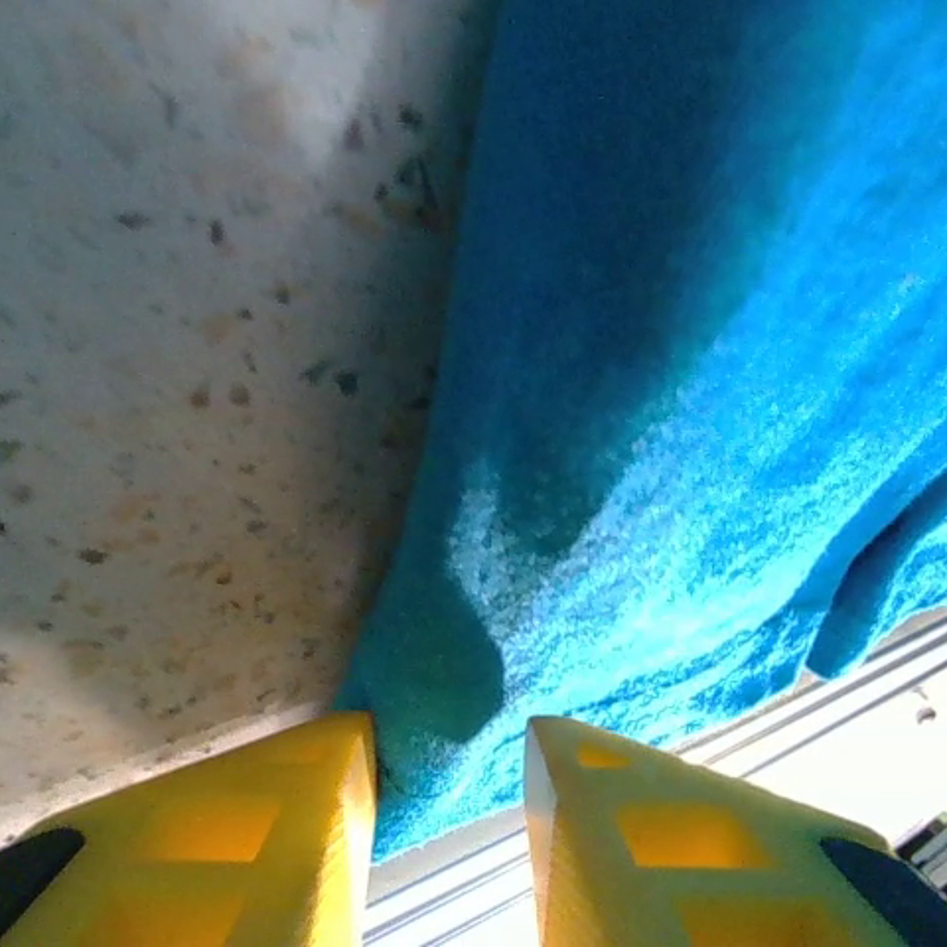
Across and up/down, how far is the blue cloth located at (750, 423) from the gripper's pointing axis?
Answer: 3.1 centimetres to the right / 4.1 centimetres up
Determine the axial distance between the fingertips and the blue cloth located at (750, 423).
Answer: around 0.7 centimetres
